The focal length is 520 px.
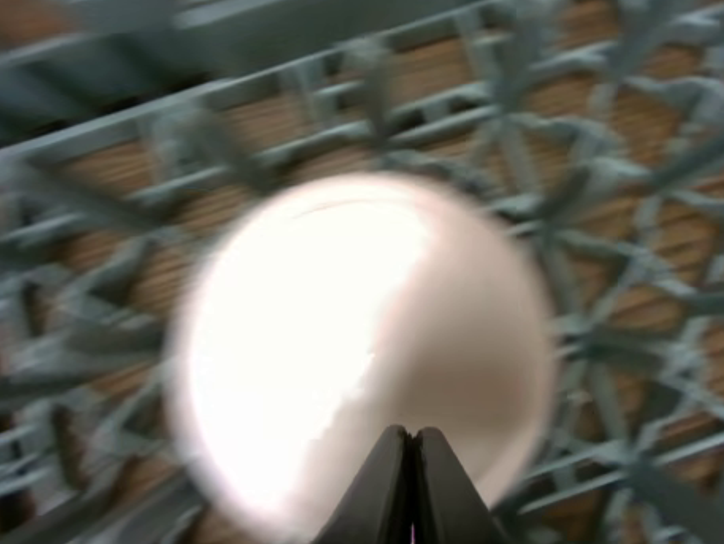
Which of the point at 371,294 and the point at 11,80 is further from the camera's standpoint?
the point at 11,80

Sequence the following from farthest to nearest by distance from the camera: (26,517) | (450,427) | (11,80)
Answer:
(26,517) → (11,80) → (450,427)

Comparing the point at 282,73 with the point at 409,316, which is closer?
the point at 409,316

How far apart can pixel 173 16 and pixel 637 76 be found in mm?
183

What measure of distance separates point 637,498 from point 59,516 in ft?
0.723

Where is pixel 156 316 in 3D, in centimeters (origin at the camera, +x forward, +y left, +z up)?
(23.0, 8.8, -1.9)

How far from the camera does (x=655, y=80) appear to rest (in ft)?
0.694

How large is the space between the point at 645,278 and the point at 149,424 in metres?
0.211

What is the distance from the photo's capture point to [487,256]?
0.122 metres

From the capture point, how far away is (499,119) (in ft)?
0.683

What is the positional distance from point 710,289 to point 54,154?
278mm

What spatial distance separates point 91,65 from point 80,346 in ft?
0.367

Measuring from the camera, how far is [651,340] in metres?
0.135

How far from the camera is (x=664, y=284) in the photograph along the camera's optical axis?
20.0cm

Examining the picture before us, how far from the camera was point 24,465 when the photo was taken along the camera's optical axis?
220 millimetres

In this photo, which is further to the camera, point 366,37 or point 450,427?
point 366,37

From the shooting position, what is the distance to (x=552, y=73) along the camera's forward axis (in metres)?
0.216

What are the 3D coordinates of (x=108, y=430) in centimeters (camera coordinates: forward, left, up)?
(19.9, 9.3, -5.8)

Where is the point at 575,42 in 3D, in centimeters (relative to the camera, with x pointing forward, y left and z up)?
(21.8, -9.5, 10.2)

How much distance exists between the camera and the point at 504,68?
0.175 metres

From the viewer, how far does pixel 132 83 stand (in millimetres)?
214

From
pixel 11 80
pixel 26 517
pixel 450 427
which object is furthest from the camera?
pixel 26 517

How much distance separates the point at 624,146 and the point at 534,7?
10.3cm
